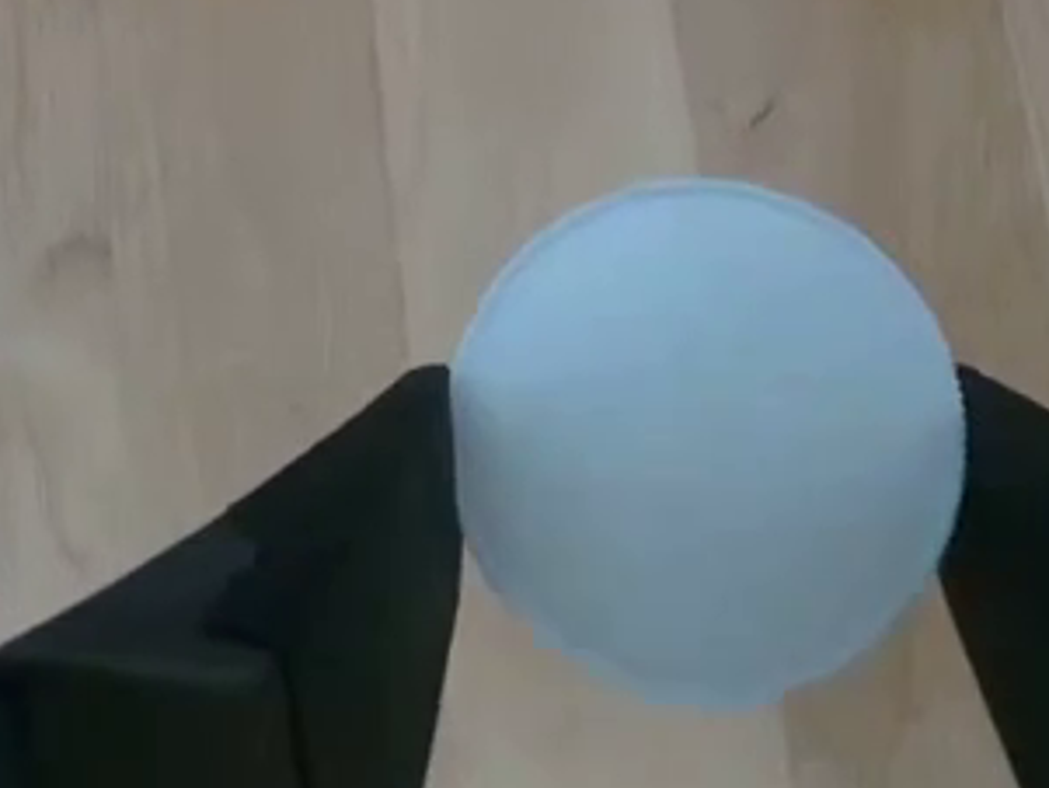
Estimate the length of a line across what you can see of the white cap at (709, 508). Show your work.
Actual span ≈ 4.4 cm
Edges: (709, 183), (709, 706)
Span in pixels = 706 - 183 = 523 px
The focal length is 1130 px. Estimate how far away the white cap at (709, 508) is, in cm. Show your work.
Depth = focal length × actual span / span in pixels = 1130 × 4.4 / 523 = 9.5 cm
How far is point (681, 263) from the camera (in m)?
0.098
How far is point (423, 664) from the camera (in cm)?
8.7
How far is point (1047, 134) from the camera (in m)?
0.159
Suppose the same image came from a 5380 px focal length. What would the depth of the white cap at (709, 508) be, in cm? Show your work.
Depth = focal length × actual span / span in pixels = 5380 × 4.4 / 523 = 45.3 cm
